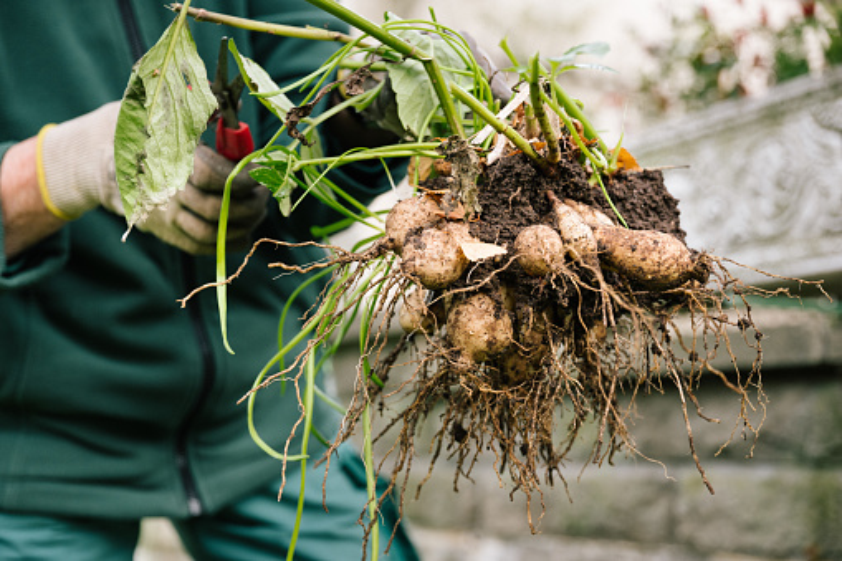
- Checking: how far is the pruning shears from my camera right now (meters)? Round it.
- It's roughly 0.72 m from the lens.
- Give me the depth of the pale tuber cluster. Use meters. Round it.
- Approximately 0.60 m.
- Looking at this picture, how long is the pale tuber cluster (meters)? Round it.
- It's 0.19 m long.
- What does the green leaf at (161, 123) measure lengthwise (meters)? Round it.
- Best guess, 0.14 m.
